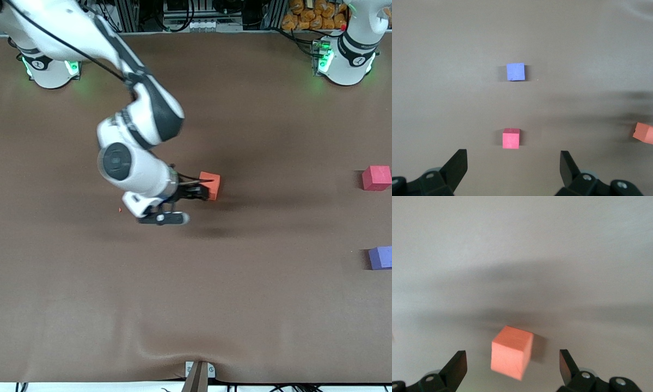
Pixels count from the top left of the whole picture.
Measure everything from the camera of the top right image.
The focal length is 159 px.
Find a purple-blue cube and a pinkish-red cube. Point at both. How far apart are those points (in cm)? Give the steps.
Purple-blue cube: pixel (515, 72), depth ≈ 55.4 cm
Pinkish-red cube: pixel (511, 138), depth ≈ 58.1 cm
Difference across the image ≈ 24.0 cm
Depth difference = 58.1 − 55.4 = 2.7 cm
Total distance = √(difference across the image² + depth difference²) = √(24.0² + 2.7²) = 24.2 cm
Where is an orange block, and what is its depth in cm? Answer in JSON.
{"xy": [643, 132], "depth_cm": 58.8}
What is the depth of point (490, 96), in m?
0.623
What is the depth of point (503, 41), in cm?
59.8
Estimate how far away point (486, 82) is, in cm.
61.7
